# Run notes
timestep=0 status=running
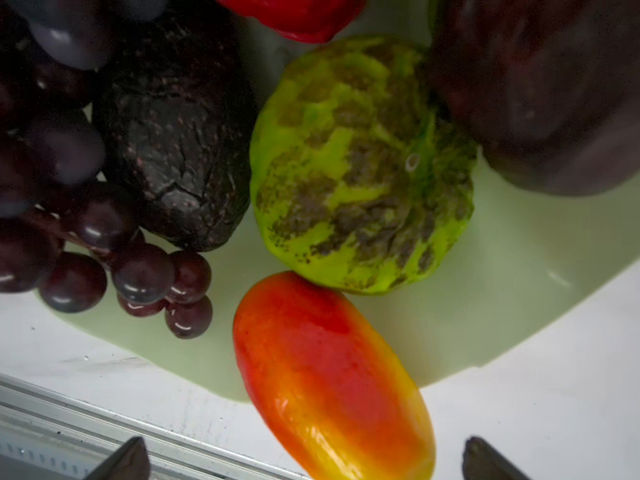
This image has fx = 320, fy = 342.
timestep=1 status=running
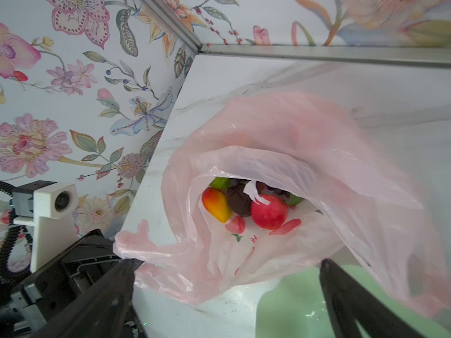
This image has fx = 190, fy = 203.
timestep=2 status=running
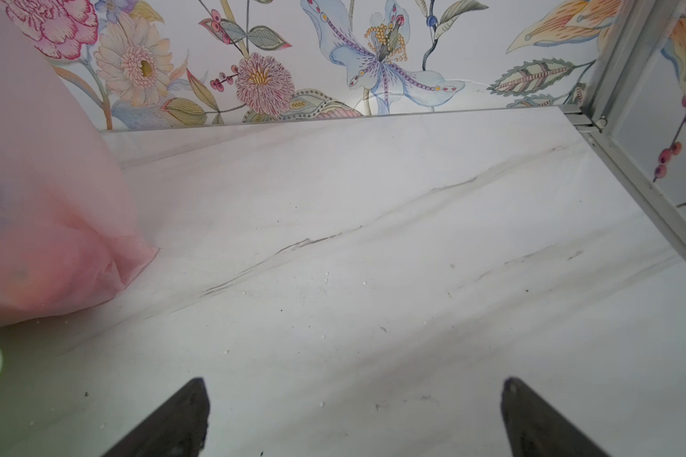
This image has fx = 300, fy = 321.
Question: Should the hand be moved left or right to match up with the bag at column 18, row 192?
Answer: Left!

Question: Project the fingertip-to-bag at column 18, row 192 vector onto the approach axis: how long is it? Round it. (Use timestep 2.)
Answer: 12 cm from the fingertips.

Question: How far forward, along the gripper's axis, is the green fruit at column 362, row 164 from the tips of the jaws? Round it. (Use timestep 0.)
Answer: 2 cm forward.

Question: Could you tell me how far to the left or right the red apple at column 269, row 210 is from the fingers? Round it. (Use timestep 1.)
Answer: It's 8 cm to the right.

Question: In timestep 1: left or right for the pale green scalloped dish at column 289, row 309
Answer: Hmm, right.

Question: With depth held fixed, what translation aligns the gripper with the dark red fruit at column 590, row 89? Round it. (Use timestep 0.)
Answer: Shift 4 cm to the right and 9 cm up.

